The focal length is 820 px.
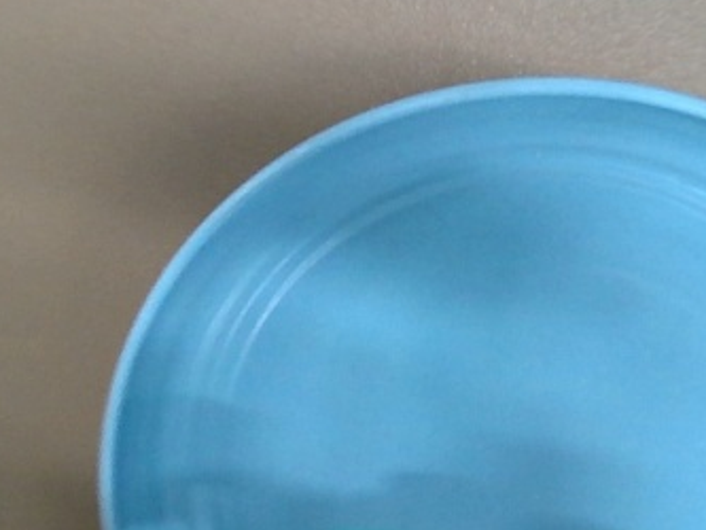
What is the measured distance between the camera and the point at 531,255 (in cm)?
17.7

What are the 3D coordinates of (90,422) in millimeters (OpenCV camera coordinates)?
(-66, 40, 212)

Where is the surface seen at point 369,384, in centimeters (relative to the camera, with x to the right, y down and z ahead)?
(0.4, 2.7, 18.8)

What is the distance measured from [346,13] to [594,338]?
8.8 centimetres

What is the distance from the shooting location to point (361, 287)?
0.18 meters

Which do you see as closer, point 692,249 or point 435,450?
point 692,249

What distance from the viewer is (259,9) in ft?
0.59

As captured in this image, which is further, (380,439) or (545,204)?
(380,439)

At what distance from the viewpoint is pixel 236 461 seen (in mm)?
194

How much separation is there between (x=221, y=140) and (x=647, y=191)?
9.4 centimetres

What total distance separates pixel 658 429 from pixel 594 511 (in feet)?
0.08

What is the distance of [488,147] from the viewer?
0.544 feet

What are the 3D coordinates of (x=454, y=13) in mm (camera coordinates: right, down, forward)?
(22, -53, 174)

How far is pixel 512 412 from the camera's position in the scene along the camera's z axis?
0.18m

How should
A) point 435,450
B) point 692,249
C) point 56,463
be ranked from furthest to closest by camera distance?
point 56,463 → point 435,450 → point 692,249

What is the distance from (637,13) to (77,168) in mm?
129

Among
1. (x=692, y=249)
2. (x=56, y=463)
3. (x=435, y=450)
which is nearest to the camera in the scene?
(x=692, y=249)

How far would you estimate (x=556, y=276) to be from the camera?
0.18 meters

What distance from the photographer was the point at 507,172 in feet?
0.55

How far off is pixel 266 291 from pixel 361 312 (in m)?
0.02

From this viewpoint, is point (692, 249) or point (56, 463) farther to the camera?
point (56, 463)

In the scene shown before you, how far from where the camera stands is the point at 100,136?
0.19m

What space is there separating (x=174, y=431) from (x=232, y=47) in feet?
0.28
